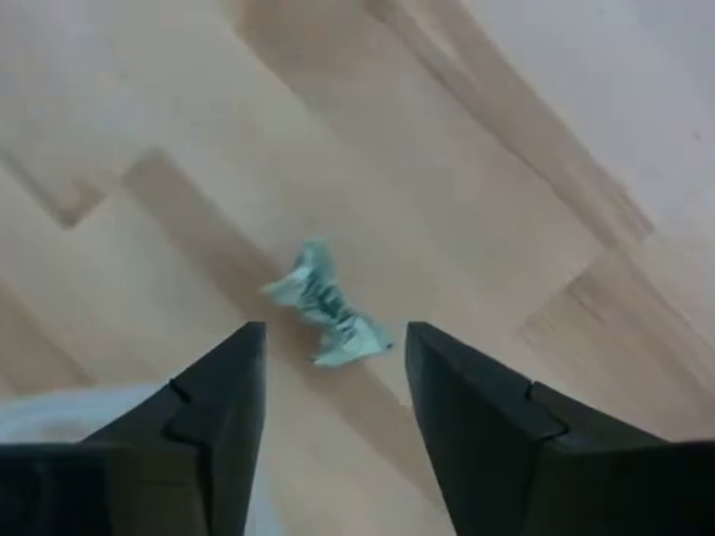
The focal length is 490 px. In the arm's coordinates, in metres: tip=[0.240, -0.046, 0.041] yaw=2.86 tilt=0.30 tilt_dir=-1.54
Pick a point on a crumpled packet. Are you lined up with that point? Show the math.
Crumpled packet: at (326, 310)
Where the gripper would land: (348, 314)
Gap right in the image ≈ -0.007 m
Gap up in the image ≈ 0.001 m
Image right, in the arm's axes = (cos(yaw), sin(yaw)) = (cos(2.86), sin(2.86)) = (-0.961, 0.278)
Image up, in the arm's axes = (-sin(yaw), cos(yaw)) = (-0.278, -0.961)
Move = gap right × image right + gap up × image up = -0.007 × (-0.961, 0.278) + 0.001 × (-0.278, -0.961) = (0.006, -0.003) m
Goal = tip + move = (0.240, -0.046) + (0.006, -0.003) = (0.246, -0.049) m
Distance to move = √(0.006² + (-0.003)²) = 0.007 m
Lined up (within 0.02 m)? 0.007 < 0.02, so yes
